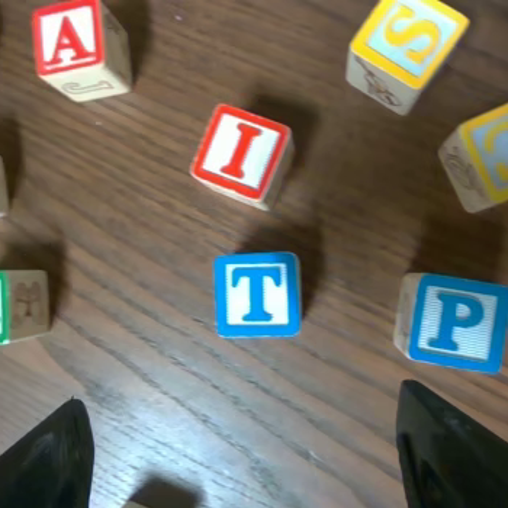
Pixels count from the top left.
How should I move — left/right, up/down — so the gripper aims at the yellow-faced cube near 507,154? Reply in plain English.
I'd say 9.2 cm to the right and 3.8 cm up.
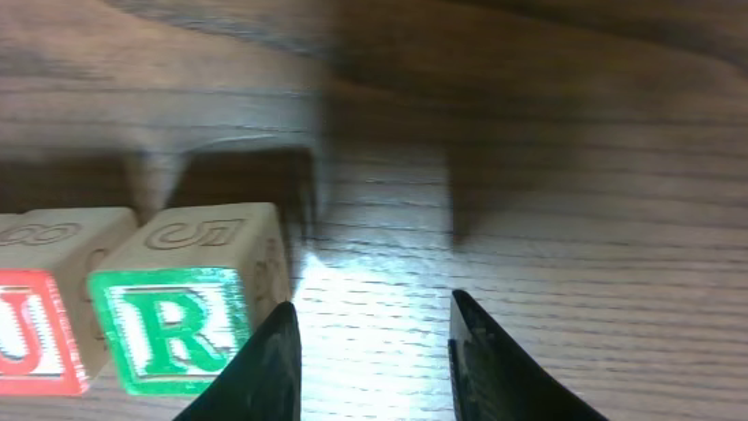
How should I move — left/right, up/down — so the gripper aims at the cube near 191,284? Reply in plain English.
I'd say 3.2 cm to the left and 1.7 cm up.
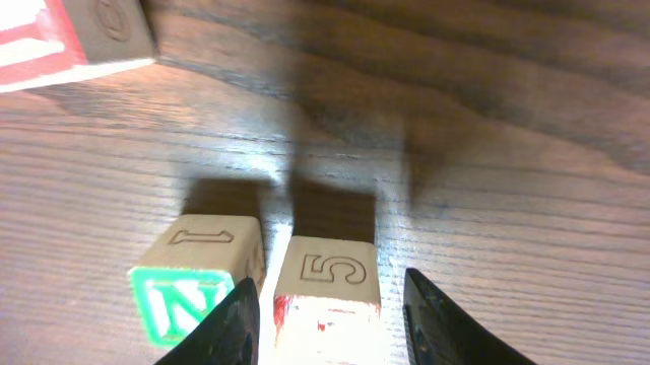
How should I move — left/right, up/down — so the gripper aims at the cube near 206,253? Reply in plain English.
I'd say 3.3 cm to the left and 1.3 cm up.
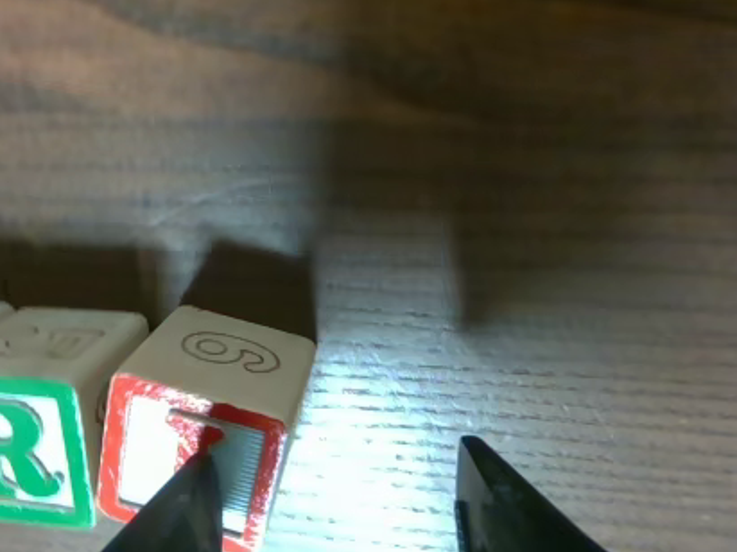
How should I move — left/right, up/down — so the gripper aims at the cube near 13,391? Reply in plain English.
I'd say 5.1 cm to the left and 1.5 cm up.
